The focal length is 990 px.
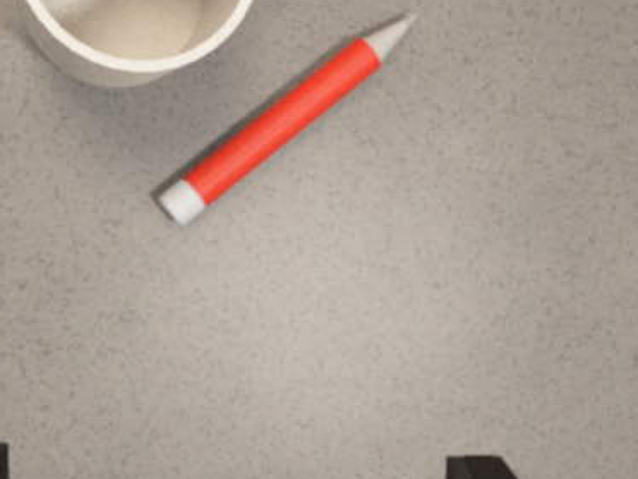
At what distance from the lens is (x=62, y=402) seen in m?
0.405

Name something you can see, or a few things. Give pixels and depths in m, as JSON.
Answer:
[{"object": "marker", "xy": [280, 124], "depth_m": 0.403}]

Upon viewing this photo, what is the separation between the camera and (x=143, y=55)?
39.6 centimetres

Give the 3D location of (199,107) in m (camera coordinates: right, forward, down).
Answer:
(-0.049, 0.408, -0.055)

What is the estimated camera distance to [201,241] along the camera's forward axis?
41.4cm

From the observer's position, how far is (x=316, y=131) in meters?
0.423

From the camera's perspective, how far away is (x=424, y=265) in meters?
0.443

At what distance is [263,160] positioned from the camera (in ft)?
1.334

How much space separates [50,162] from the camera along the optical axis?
0.394 metres

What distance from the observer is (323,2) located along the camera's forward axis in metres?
0.418
